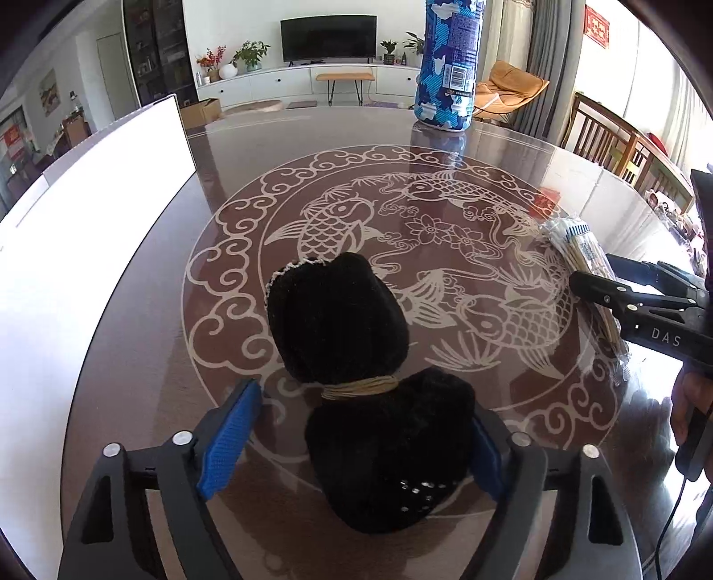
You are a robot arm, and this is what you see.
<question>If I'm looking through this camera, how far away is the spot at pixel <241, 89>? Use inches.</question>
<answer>about 74.4 inches</answer>
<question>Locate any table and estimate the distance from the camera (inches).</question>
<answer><147, 286>, 6.2 inches</answer>
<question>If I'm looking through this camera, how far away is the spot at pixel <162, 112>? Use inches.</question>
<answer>about 6.5 inches</answer>
